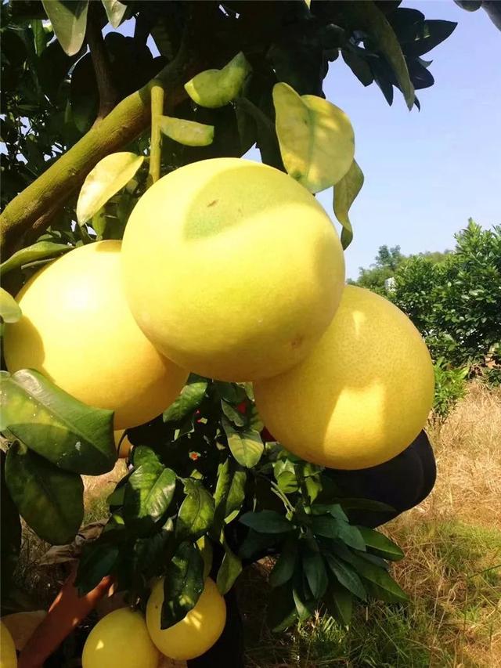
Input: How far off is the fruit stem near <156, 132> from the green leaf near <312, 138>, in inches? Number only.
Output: 5
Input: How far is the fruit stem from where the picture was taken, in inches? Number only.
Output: 25
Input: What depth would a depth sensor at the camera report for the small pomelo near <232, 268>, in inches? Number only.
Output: 22
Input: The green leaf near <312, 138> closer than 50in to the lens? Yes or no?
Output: yes
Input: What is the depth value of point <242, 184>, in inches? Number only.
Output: 23
